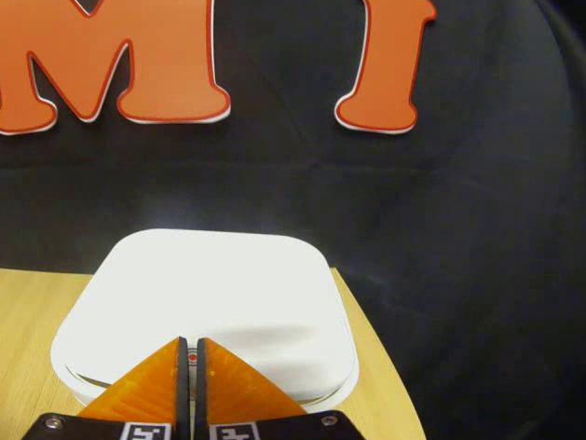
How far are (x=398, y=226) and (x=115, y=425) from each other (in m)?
0.613

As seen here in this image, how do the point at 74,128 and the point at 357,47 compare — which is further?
the point at 357,47

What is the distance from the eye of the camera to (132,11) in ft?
0.727

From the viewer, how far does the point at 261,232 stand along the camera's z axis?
20.71 inches

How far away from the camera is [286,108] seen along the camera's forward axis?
37.6 cm

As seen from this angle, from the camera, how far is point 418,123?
450 millimetres

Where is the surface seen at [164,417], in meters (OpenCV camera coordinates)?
(-0.034, 0.073, 0.072)

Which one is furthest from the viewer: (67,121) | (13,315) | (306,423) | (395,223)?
(395,223)

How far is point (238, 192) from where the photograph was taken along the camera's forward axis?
1.480 ft

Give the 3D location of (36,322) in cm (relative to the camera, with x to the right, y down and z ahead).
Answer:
(-41.0, 20.8, 34.4)

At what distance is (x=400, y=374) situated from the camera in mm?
717

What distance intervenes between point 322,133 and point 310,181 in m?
0.090

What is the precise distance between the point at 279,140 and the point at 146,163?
7.41 inches

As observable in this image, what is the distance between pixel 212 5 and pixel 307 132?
229 mm

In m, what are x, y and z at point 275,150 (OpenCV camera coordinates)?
(-0.021, -0.110, 0.417)

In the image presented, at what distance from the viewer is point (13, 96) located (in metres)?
0.227

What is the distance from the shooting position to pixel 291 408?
0.088 m

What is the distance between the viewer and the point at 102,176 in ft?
1.189

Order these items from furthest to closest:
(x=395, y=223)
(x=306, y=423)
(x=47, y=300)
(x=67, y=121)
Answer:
(x=395, y=223) > (x=47, y=300) > (x=67, y=121) > (x=306, y=423)

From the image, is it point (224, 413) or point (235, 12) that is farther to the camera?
point (235, 12)

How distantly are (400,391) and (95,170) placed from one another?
611 millimetres

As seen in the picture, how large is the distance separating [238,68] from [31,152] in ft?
1.042

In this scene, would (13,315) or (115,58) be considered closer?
(115,58)
